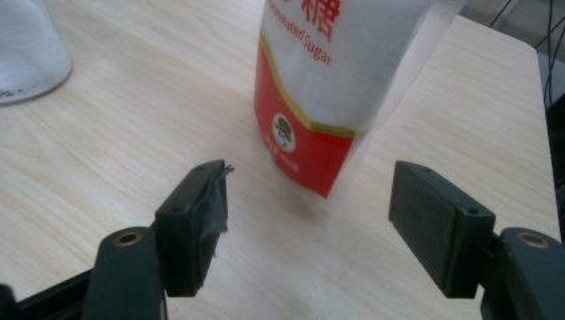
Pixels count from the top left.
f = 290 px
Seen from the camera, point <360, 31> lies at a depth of 9.6 centimeters.
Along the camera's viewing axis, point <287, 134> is 15.2 centimeters out.
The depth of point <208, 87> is 23.1 centimeters.
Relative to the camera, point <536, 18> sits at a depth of 116.3 centimeters.
